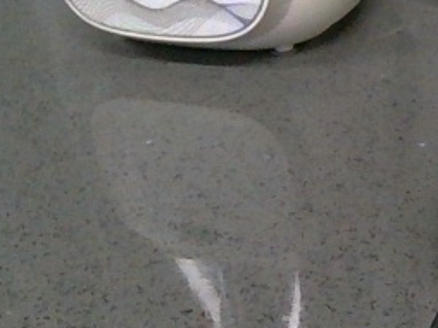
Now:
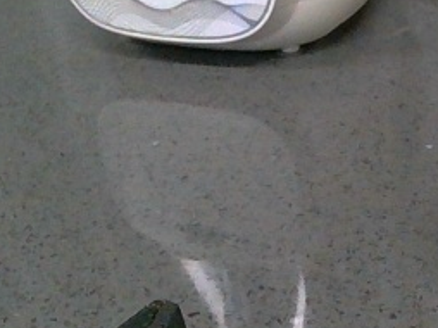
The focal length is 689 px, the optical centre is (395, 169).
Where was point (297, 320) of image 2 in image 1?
[290, 317]
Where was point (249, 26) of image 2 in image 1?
[242, 25]
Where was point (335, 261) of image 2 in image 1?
[327, 259]
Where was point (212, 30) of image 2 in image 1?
[206, 29]
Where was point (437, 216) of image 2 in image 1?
[429, 214]
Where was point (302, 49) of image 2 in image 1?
[296, 48]
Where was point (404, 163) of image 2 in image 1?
[397, 161]
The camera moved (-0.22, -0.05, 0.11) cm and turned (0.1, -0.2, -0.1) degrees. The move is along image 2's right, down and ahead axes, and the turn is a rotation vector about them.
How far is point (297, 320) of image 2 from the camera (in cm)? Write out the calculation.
Same point in image 1: (290, 317)
Lens distortion: small
With the camera's turn undone = (290, 317) rotated by (-0.1, 0.2, 0.1) degrees = (292, 318)
Parallax in x = 292 - 297 = -5 px, too small to triangulate
Depth by eye ≈ 24.9 cm
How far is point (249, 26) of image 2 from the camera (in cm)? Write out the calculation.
Same point in image 1: (242, 25)
Lens distortion: small
With the camera's turn undone = (242, 25) rotated by (-0.1, 0.2, 0.1) degrees = (245, 26)
Parallax in x = 245 - 249 = -4 px, too small to triangulate
Depth by eye ≈ 41.3 cm
